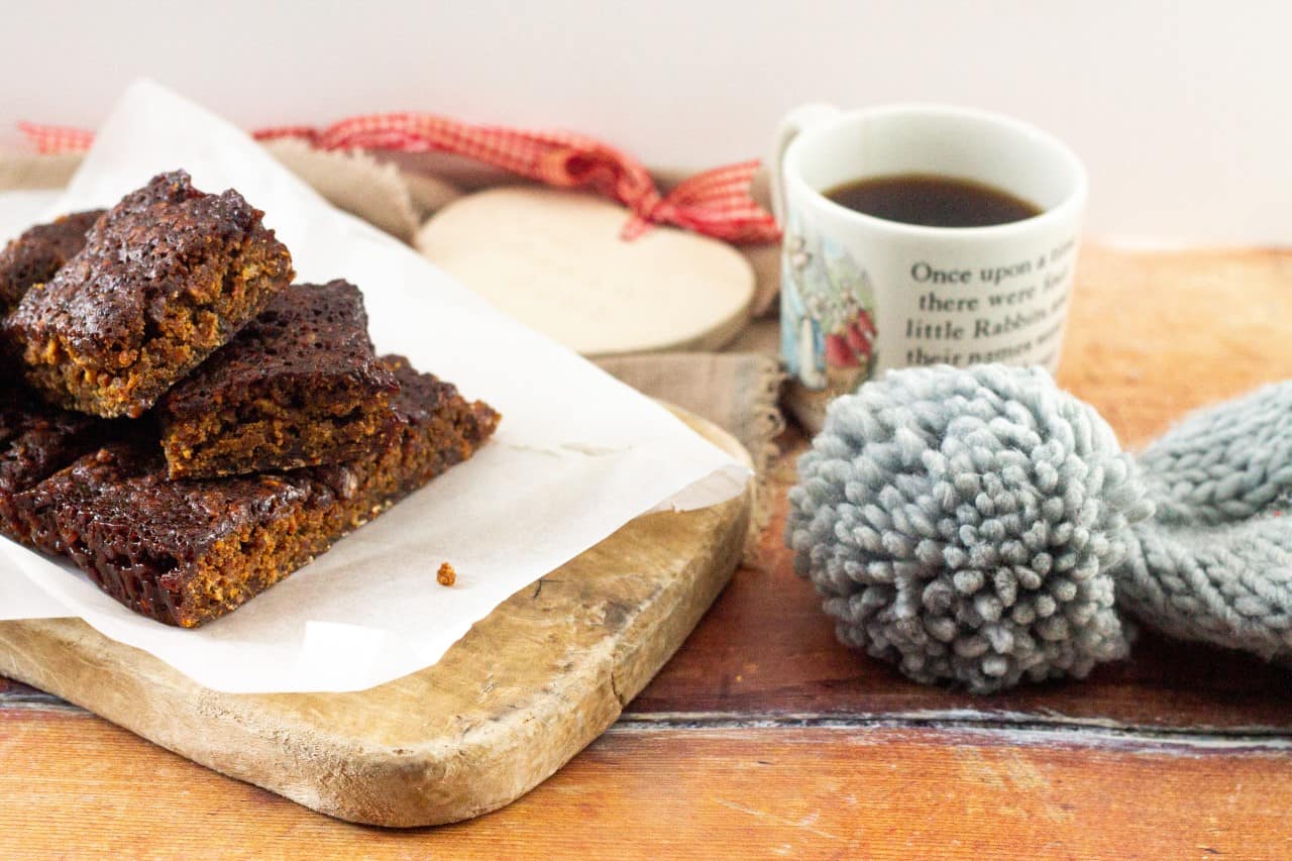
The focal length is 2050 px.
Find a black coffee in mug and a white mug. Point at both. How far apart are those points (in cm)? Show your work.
Black coffee in mug: at (932, 199), depth ≈ 55.5 cm
White mug: at (919, 265), depth ≈ 51.4 cm
Difference across the image ≈ 2.3 cm
Depth difference = 55.5 - 51.4 = 4.1 cm
Total distance = √(difference across the image² + depth difference²) = √(2.3² + 4.1²) = 4.7 cm
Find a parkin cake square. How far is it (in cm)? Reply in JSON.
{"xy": [238, 512], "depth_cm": 45.8}
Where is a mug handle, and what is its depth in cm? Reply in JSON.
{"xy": [783, 143], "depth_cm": 57.1}
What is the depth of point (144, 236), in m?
0.475
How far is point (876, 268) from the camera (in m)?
0.519
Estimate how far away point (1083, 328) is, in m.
0.625
